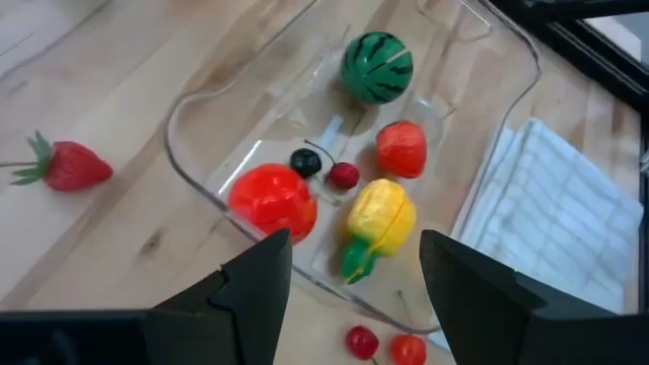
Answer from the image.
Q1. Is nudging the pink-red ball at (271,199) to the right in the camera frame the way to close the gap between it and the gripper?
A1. yes

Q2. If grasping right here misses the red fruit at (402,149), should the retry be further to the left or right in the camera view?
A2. right

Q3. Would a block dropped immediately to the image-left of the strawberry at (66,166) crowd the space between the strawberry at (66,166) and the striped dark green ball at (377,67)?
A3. no

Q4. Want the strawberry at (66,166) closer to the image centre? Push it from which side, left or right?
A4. left

